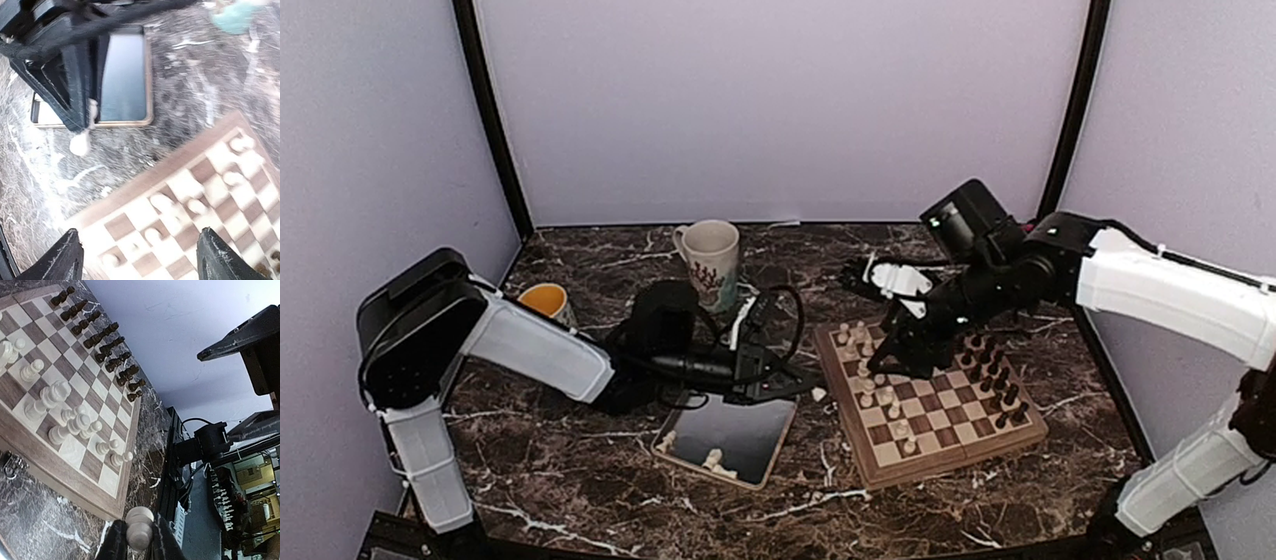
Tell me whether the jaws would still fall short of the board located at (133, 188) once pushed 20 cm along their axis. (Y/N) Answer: N.
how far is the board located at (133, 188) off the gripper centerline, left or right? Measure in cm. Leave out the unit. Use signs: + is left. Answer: 0.8
